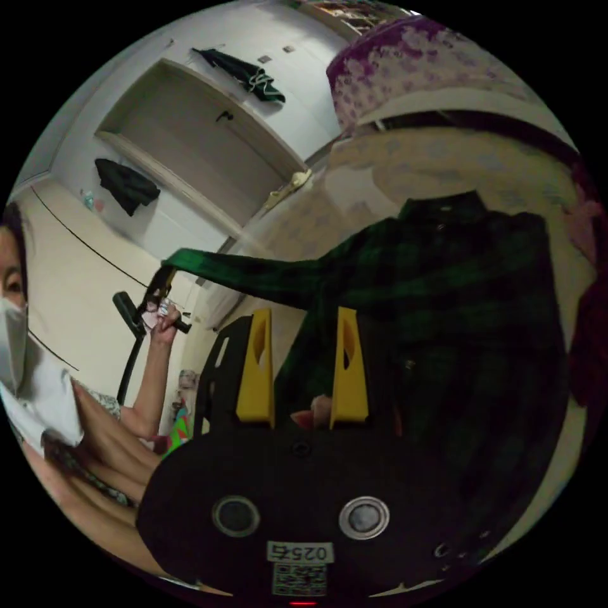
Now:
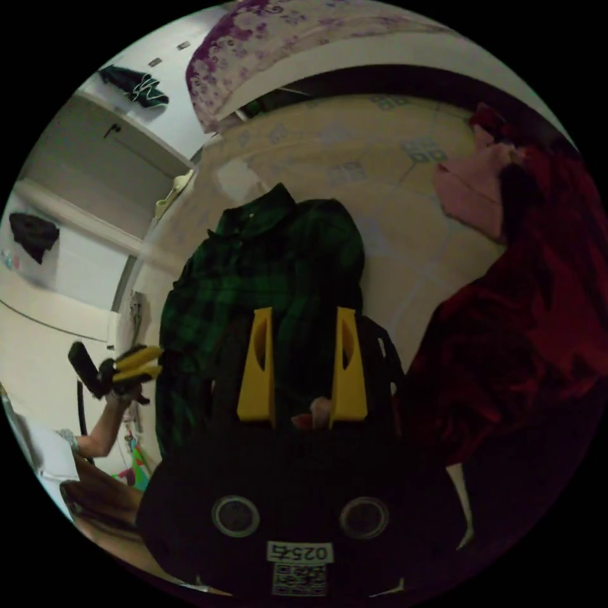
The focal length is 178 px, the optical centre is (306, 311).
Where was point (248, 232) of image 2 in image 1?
[450, 220]
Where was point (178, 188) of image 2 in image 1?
[296, 183]
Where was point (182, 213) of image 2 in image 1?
[312, 204]
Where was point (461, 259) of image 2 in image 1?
out of view
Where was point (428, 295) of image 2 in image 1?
out of view
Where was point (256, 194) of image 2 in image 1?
[430, 195]
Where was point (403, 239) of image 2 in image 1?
[560, 254]
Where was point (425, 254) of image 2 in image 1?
out of view
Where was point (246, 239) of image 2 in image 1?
[449, 225]
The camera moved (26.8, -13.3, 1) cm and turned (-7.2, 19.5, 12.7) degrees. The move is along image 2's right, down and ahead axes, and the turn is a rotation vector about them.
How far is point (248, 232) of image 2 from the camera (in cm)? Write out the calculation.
Same point in image 1: (450, 220)
Lens distortion: too large to triangulate
Estimated depth: about 32.4 cm
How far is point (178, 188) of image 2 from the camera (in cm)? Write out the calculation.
Same point in image 1: (296, 183)
Lens distortion: too large to triangulate
Estimated depth: about 95.9 cm
